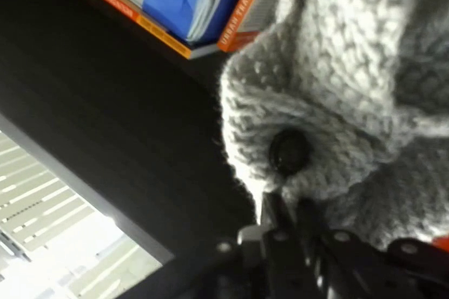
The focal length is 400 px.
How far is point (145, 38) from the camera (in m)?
0.69
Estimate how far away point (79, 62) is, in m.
0.57
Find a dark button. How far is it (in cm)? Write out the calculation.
Position in the image: (289, 148)
Opposite edges: (277, 133), (300, 170)
Apparent span = √((300 - 277)² + (170 - 133)²) = 44 px
Physical span ≈ 1.7 cm
Distance from the camera = focal length · physical span / apparent span = 400 · 1.7 / 44 = 15.5 cm
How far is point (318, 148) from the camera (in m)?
0.14
